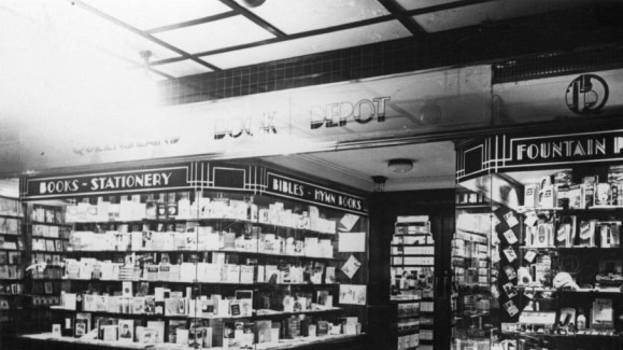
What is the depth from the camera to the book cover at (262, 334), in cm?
717.0
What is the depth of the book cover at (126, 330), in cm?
719.1
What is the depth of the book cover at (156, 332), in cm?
700.4
